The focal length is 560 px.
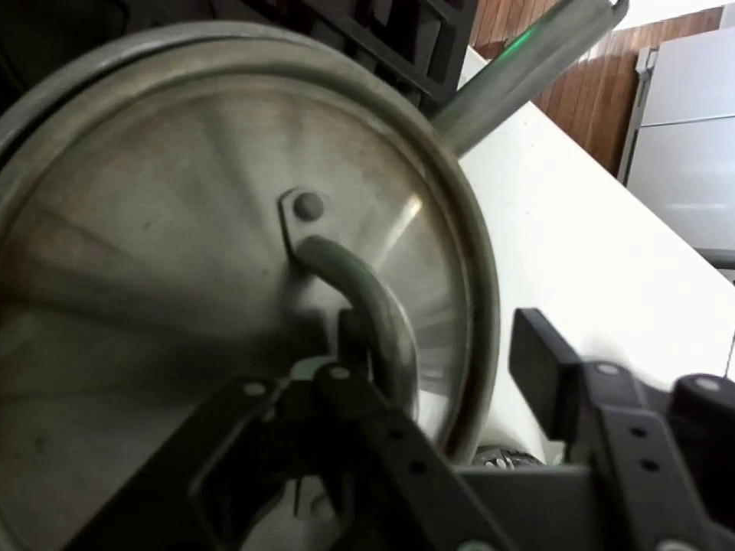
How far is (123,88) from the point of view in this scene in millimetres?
132

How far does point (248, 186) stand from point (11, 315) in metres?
0.067

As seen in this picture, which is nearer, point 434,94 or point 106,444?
point 106,444

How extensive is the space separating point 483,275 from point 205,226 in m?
0.122

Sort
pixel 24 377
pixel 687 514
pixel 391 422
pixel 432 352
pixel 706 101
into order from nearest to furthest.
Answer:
1. pixel 687 514
2. pixel 391 422
3. pixel 24 377
4. pixel 432 352
5. pixel 706 101

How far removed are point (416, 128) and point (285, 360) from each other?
0.318ft

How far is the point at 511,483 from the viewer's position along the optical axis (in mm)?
95

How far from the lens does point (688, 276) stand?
0.751 metres

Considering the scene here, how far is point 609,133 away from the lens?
2554 mm

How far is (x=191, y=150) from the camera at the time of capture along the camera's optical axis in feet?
0.485

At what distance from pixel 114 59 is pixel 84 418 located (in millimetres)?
88

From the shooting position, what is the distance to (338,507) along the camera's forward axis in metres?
0.114

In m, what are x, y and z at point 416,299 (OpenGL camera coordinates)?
(0.018, -0.009, -0.208)

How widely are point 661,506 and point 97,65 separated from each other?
5.55 inches

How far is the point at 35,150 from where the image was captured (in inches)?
4.75

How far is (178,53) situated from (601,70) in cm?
266.6

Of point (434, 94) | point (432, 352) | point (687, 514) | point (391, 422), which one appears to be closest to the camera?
point (687, 514)

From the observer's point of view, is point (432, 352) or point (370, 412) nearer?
point (370, 412)

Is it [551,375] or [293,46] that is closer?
[551,375]

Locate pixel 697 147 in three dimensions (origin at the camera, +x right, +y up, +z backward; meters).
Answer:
(1.333, 0.521, -2.355)

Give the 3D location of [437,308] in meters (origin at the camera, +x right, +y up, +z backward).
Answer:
(0.027, -0.013, -0.218)

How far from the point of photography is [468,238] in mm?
226

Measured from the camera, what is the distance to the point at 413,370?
142 mm
